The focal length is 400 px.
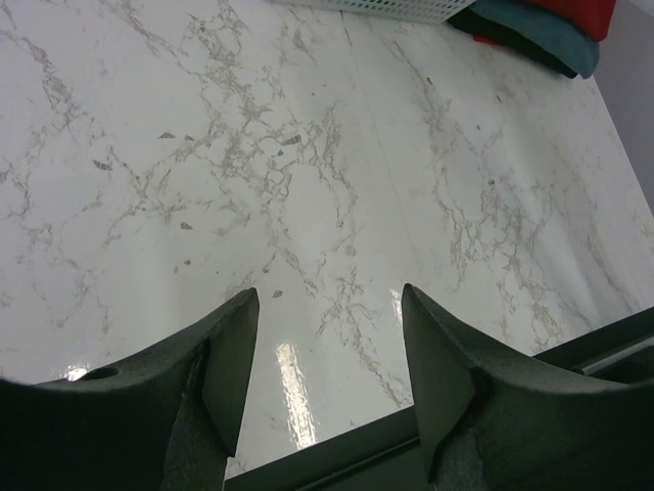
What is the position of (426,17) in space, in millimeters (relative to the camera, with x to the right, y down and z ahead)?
(132, -322, 558)

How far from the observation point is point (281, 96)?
0.443 meters

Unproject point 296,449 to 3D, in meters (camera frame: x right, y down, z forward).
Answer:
(-0.032, 0.178, 0.349)

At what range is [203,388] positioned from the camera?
0.086 metres

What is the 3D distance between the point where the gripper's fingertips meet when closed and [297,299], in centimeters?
24.1

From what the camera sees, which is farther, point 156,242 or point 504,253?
point 504,253

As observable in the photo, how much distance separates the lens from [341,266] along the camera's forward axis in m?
0.415

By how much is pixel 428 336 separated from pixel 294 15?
49.0cm

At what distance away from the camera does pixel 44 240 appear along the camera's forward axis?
31.5 cm

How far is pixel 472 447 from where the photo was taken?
7.5 centimetres

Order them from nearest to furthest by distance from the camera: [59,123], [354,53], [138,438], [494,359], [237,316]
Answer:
[138,438] → [494,359] → [237,316] → [59,123] → [354,53]

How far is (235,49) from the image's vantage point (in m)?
0.436

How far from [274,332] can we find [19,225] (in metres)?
0.223

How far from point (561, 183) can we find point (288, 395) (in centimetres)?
51.2

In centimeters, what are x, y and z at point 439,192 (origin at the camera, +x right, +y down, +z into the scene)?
(13.3, -6.7, 49.8)

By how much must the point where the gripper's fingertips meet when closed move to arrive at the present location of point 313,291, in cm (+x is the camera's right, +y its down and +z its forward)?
(-1.8, 2.5, 24.6)

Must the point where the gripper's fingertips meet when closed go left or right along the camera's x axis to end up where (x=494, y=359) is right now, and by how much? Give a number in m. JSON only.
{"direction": "right", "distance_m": 0.034}

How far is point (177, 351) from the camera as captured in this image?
86mm

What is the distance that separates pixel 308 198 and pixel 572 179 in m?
0.448

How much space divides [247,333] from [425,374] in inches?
2.28

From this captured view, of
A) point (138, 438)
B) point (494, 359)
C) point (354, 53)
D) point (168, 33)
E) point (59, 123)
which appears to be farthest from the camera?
point (354, 53)

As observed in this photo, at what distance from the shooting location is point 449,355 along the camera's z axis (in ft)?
0.292

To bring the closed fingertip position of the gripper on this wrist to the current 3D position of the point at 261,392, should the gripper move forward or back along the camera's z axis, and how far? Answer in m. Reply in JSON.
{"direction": "forward", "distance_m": 0.201}

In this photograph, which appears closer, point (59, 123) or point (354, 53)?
point (59, 123)

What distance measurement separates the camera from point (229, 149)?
0.401 meters

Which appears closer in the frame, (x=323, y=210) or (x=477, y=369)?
(x=477, y=369)

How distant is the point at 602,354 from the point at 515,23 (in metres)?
0.480
